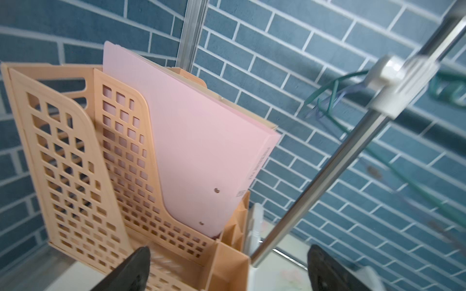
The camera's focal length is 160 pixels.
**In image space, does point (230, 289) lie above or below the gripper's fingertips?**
below

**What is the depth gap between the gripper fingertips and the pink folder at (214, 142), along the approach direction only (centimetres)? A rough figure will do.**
13 centimetres

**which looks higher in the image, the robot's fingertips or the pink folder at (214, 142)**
the pink folder at (214, 142)

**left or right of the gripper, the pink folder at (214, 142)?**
left

